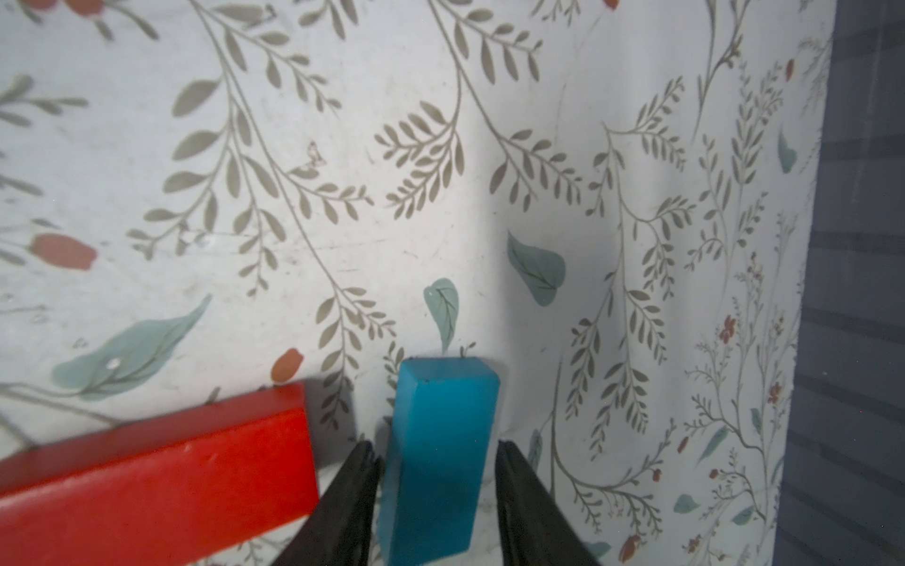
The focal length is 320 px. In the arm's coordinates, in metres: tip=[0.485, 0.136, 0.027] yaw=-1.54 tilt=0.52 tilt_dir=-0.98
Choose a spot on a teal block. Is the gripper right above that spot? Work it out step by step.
Teal block: at (442, 432)
Spot straight below the gripper: (439, 456)
Error right in the image ≈ 0.001 m
Error up in the image ≈ 0.008 m
Image right, in the arm's axes = (cos(yaw), sin(yaw)) = (cos(-1.54), sin(-1.54)) = (0.031, -1.000)
Image up, in the arm's axes = (-sin(yaw), cos(yaw)) = (1.000, 0.031)
Move = error right × image right + error up × image up = 0.001 × (0.031, -1.000) + 0.008 × (1.000, 0.031) = (0.008, -0.001) m
Target = tip + move = (0.485, 0.136) + (0.008, -0.001) = (0.493, 0.135) m
Distance to move = √(0.008² + (-0.001)²) = 0.008 m
Lined up (within 0.02 m)? 0.008 < 0.02, so yes
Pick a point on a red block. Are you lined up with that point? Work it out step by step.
Red block: at (157, 484)
Spot straight below the gripper: (439, 456)
Error right in the image ≈ -0.067 m
Error up in the image ≈ 0.013 m (measured in the arm's xy plane; from this camera angle, the point appears below the landing spot)
Image right, in the arm's axes = (cos(yaw), sin(yaw)) = (cos(-1.54), sin(-1.54)) = (0.031, -1.000)
Image up, in the arm's axes = (-sin(yaw), cos(yaw)) = (1.000, 0.031)
Move = error right × image right + error up × image up = -0.067 × (0.031, -1.000) + 0.013 × (1.000, 0.031) = (0.011, 0.067) m
Target = tip + move = (0.485, 0.136) + (0.011, 0.067) = (0.496, 0.203) m
Distance to move = √(0.011² + 0.067²) = 0.068 m
Lined up (within 0.02 m)? 0.068 ≥ 0.02, so no
